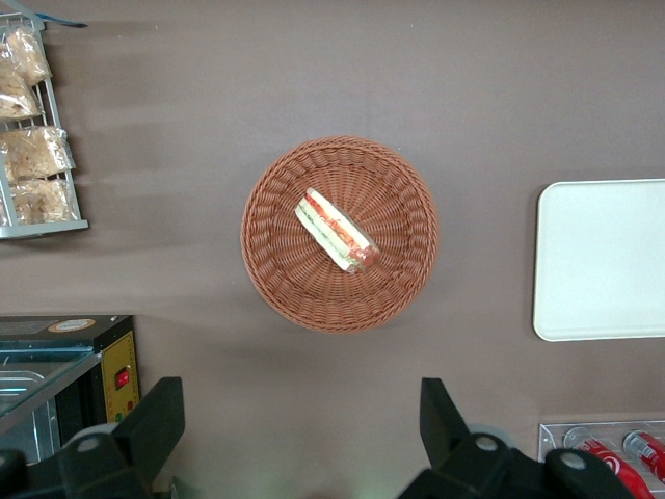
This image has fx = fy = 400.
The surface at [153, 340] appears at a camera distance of 64.6 cm.
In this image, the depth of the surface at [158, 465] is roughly 12.1 cm.
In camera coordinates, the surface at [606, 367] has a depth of 66.7 cm.
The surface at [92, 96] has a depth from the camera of 58.3 cm.
